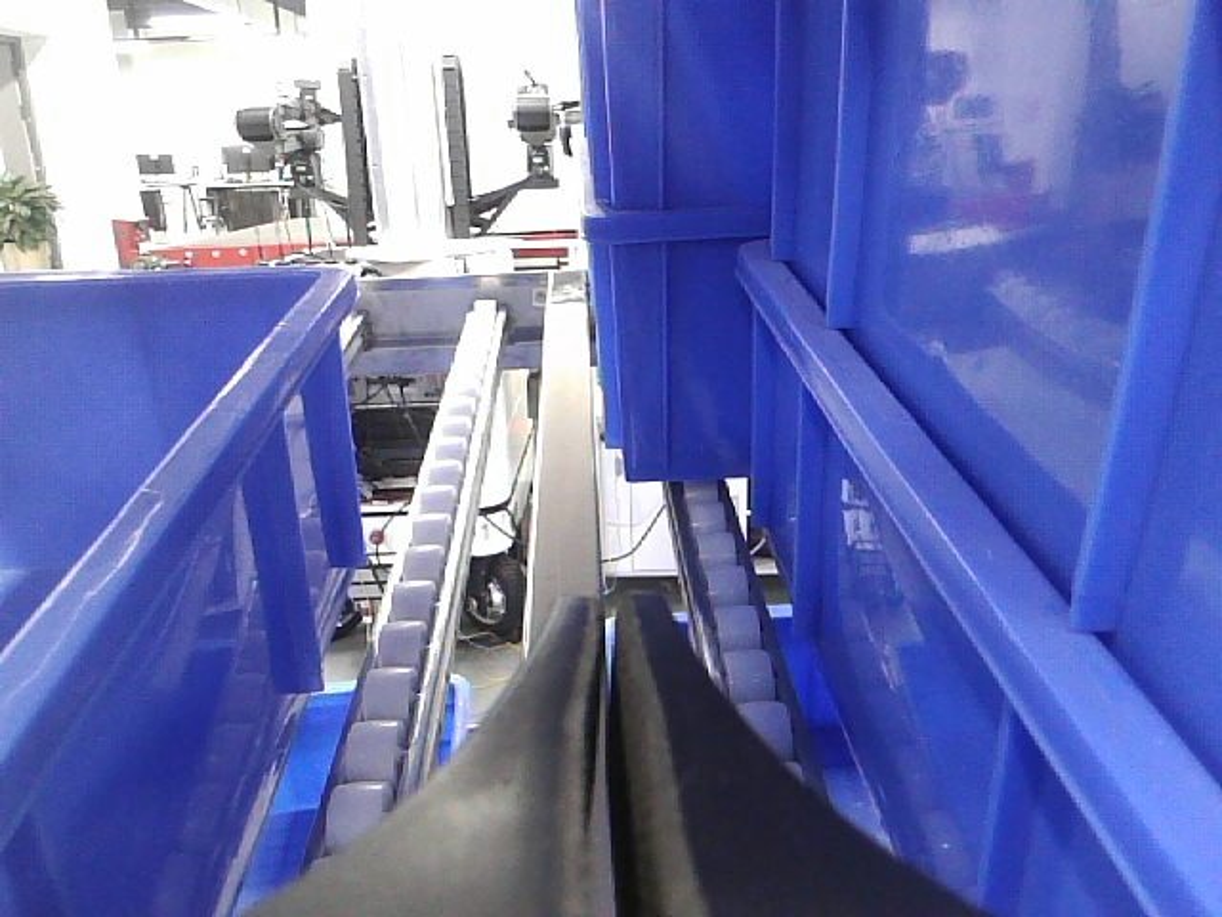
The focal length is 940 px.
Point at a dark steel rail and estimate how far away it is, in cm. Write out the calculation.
Location: (564, 461)
Edge pixels: (536, 470), (597, 474)
Size in the image = √((597 - 536)² + (474 - 470)²) = 61 px
Physical size ≈ 4.0 cm
Depth = focal length × physical size / size in the image = 940 × 4.0 / 61 = 61.6 cm
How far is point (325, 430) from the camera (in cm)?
46.8
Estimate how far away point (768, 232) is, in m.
0.512
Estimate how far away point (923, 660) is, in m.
0.305
